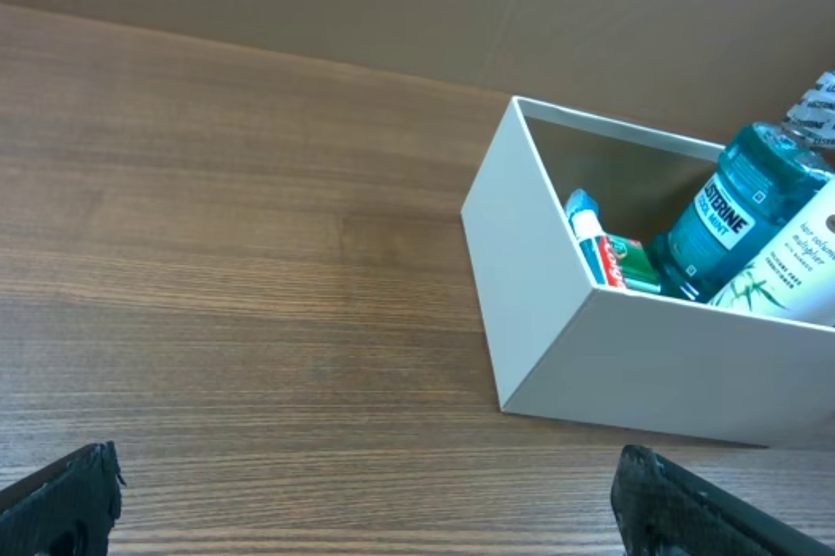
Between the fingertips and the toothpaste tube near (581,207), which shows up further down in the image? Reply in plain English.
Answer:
The fingertips are further down in the image.
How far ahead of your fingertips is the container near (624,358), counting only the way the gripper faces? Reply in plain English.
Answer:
The along-axis distance from the fingertips to the container near (624,358) works out to 14.0 cm.
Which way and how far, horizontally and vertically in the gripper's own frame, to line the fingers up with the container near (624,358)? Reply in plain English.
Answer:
The in-plane displacement from the gripper axis to the container near (624,358) amounts to 12.6 cm to the right and 7.0 cm down.
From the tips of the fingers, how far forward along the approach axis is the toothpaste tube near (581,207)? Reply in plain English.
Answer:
The gripper's remaining advance to be level with the toothpaste tube near (581,207) is 29.1 cm.
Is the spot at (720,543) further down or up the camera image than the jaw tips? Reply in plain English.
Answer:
The spot at (720,543) is further down in the camera image.
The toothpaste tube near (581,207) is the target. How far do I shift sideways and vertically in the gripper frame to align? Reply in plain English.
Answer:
To line the gripper up with the toothpaste tube near (581,207) in its own frame, it should move 15.5 cm to the right and 4.0 cm down.
